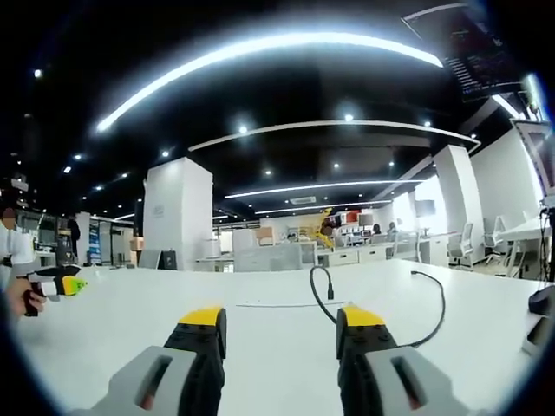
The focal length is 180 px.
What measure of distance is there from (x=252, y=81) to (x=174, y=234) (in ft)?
8.480

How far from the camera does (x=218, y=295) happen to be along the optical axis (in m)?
0.564

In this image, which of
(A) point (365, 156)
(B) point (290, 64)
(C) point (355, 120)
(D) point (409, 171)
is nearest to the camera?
(B) point (290, 64)

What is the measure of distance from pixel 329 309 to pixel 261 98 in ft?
8.765

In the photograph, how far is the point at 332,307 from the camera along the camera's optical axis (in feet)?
1.304

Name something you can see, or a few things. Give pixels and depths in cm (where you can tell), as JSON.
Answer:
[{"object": "black cable", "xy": [440, 322]}, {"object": "flat strip", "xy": [277, 306], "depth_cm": 44.3}]

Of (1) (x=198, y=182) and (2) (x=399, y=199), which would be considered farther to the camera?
(2) (x=399, y=199)

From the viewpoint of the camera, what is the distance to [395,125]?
7.744ft

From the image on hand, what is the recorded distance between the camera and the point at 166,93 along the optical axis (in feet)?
5.498

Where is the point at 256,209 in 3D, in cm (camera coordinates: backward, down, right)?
(-549.0, -32.6, -70.6)

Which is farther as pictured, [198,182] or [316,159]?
[316,159]

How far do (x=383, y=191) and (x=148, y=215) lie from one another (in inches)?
249.17

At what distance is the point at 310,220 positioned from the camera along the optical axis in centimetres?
561.3

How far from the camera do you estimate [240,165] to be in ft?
13.603

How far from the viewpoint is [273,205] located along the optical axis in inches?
216.27

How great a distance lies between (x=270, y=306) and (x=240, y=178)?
4.750 metres

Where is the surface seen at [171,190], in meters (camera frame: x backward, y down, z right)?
(-2.785, -0.525, -1.900)

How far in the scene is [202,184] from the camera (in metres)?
3.410
